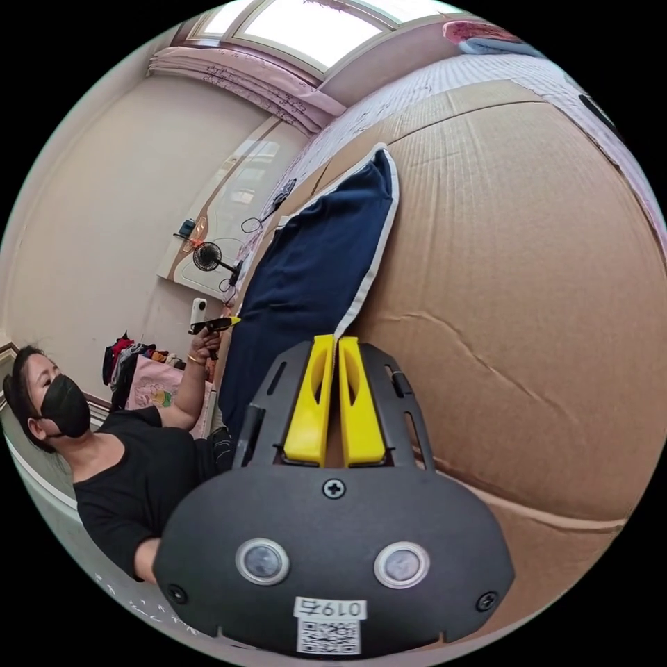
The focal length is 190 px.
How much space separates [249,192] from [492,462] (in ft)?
7.920

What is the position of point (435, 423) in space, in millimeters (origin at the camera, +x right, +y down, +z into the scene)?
(78, 66, 131)

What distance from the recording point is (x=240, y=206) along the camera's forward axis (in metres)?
1.546

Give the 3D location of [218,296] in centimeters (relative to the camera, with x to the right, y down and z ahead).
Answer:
(-106.1, -38.6, 156.6)

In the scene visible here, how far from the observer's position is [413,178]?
9.04 inches

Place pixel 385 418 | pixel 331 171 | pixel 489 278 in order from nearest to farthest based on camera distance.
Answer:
pixel 385 418, pixel 489 278, pixel 331 171

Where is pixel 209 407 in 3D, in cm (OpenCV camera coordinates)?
(-96.3, 52.5, 125.8)

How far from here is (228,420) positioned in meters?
0.563

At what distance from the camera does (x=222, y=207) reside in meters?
1.472

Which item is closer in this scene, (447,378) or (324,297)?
(447,378)

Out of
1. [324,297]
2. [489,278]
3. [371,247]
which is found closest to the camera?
[489,278]

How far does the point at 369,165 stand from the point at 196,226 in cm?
189.9

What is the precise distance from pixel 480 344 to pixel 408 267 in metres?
0.114

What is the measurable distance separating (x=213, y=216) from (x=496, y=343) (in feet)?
7.202

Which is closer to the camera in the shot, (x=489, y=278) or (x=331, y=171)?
(x=489, y=278)

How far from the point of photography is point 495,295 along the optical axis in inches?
4.78

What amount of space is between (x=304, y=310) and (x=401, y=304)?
0.196m

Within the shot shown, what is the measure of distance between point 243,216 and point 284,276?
1.693 meters

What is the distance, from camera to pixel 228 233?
1.517 metres

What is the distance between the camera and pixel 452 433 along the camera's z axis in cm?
11.9

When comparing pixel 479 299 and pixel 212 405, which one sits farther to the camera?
pixel 212 405

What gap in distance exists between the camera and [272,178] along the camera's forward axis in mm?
1679

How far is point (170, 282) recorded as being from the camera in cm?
144.7
